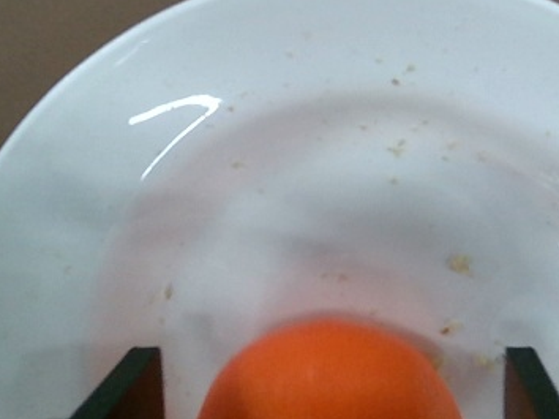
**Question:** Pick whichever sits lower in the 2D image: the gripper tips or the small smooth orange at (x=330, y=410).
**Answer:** The small smooth orange at (x=330, y=410).

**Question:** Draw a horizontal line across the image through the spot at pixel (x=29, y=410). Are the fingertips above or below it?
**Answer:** Above.

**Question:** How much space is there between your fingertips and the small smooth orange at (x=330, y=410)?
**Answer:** About 2.4 cm.

